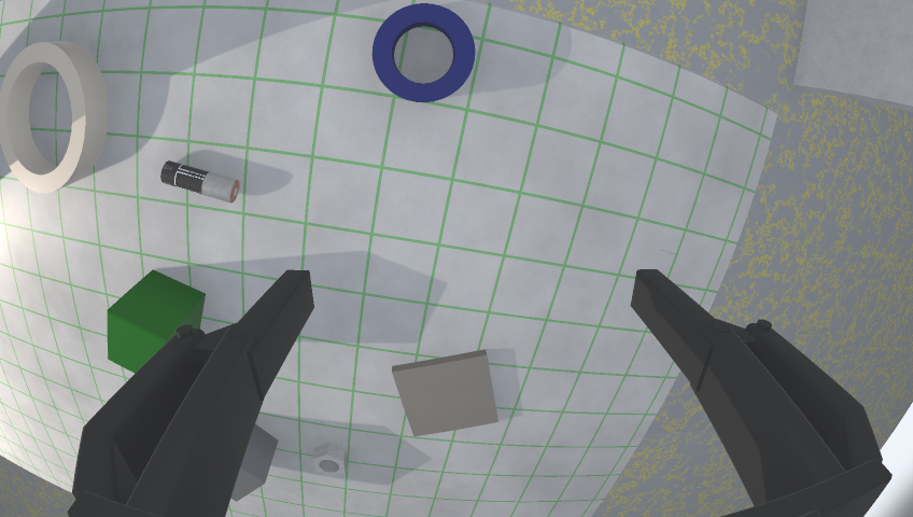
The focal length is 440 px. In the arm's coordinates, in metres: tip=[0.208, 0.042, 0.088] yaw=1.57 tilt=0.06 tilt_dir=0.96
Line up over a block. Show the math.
Block: pixel (150, 318)
Spot straight below the gripper: (452, 195)
Offset right in the picture ≈ -0.184 m
Offset up in the picture ≈ -0.054 m
Picture right, in the arm's axes = (cos(yaw), sin(yaw)) = (cos(1.57), sin(1.57)) = (0.001, 1.000)
Picture up, in the arm's axes = (-sin(yaw), cos(yaw)) = (-1.000, 0.001)
Move = offset right · picture right + offset up · picture up = -0.184 · (0.001, 1.000) + (-0.054) · (-1.000, 0.001) = (0.054, -0.184) m
Target = tip + move = (0.208, 0.042) + (0.054, -0.184) = (0.262, -0.142) m
Length of the move = √(0.054² + (-0.184)²) = 0.192 m
Already lined up (within 0.02 m)? 0.192 ≥ 0.02, so no
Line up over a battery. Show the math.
Battery: pixel (200, 181)
Spot straight below the gripper: (452, 195)
Offset right in the picture ≈ -0.147 m
Offset up in the picture ≈ 0.018 m
Picture right, in the arm's axes = (cos(yaw), sin(yaw)) = (cos(1.57), sin(1.57)) = (0.001, 1.000)
Picture up, in the arm's axes = (-sin(yaw), cos(yaw)) = (-1.000, 0.001)
Move = offset right · picture right + offset up · picture up = -0.147 · (0.001, 1.000) + 0.018 · (-1.000, 0.001) = (-0.018, -0.147) m
Target = tip + move = (0.208, 0.042) + (-0.018, -0.147) = (0.190, -0.105) m
Length of the move = √((-0.018)² + (-0.147)²) = 0.148 m
Already lined up (within 0.02 m)? 0.148 ≥ 0.02, so no
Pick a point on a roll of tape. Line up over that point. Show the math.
Roll of tape: pixel (423, 19)
Spot straight below the gripper: (452, 195)
Offset right in the picture ≈ -0.016 m
Offset up in the picture ≈ 0.097 m
Picture right, in the arm's axes = (cos(yaw), sin(yaw)) = (cos(1.57), sin(1.57)) = (0.001, 1.000)
Picture up, in the arm's axes = (-sin(yaw), cos(yaw)) = (-1.000, 0.001)
Move = offset right · picture right + offset up · picture up = -0.016 · (0.001, 1.000) + 0.097 · (-1.000, 0.001) = (-0.097, -0.016) m
Target = tip + move = (0.208, 0.042) + (-0.097, -0.016) = (0.111, 0.026) m
Length of the move = √((-0.097)² + (-0.016)²) = 0.098 m
Already lined up (within 0.02 m)? 0.098 ≥ 0.02, so no
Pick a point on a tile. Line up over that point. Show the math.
Tile: pixel (447, 392)
Spot straight below the gripper: (452, 195)
Offset right in the picture ≈ -0.003 m
Offset up in the picture ≈ -0.140 m
Picture right, in the arm's axes = (cos(yaw), sin(yaw)) = (cos(1.57), sin(1.57)) = (0.001, 1.000)
Picture up, in the arm's axes = (-sin(yaw), cos(yaw)) = (-1.000, 0.001)
Move = offset right · picture right + offset up · picture up = -0.003 · (0.001, 1.000) + (-0.140) · (-1.000, 0.001) = (0.140, -0.003) m
Target = tip + move = (0.208, 0.042) + (0.140, -0.003) = (0.348, 0.039) m
Length of the move = √(0.140² + (-0.003)²) = 0.140 m
Already lined up (within 0.02 m)? 0.140 ≥ 0.02, so no
